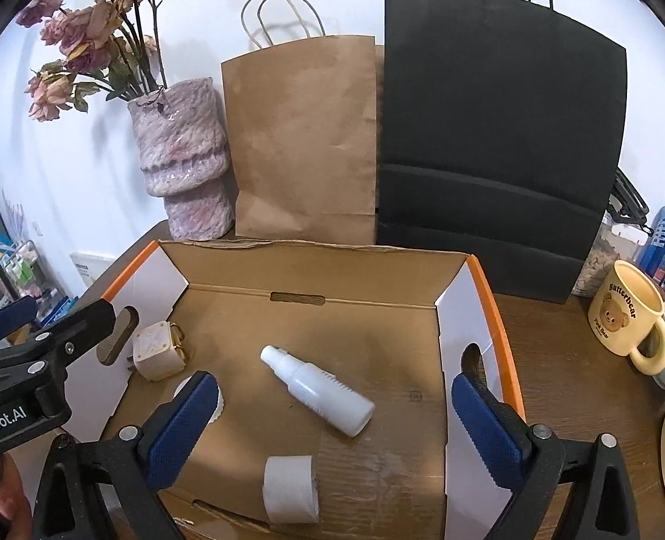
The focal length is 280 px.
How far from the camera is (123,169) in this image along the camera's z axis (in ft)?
1.52

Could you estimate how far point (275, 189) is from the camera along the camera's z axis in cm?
34.6

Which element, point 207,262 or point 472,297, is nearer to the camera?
point 472,297

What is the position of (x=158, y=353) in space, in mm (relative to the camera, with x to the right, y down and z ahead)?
(-146, 68, 195)

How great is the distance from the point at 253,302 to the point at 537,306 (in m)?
0.33

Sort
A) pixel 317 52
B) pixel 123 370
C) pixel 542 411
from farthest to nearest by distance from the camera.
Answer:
pixel 317 52 → pixel 123 370 → pixel 542 411

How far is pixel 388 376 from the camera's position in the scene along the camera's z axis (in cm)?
21.3

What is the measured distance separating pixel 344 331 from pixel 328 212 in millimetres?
148

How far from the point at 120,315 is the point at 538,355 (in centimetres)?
40.9

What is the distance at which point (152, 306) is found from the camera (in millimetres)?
251

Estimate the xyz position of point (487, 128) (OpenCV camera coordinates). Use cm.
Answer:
(13.7, -12.9, 20.1)

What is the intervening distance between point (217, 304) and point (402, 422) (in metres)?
0.22

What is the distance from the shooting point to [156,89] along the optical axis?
23.7 cm

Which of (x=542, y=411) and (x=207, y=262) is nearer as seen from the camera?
(x=542, y=411)

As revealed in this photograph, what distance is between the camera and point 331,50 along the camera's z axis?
23.4 centimetres

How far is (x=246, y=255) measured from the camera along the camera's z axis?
0.878ft

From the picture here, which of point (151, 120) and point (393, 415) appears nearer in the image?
point (393, 415)

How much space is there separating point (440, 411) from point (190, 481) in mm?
196

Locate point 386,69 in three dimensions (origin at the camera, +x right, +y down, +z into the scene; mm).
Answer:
(46, -177, 198)

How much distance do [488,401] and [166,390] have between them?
243 millimetres

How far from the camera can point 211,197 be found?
1.203ft

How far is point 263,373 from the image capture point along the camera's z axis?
218mm

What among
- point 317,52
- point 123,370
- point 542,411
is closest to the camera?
point 542,411
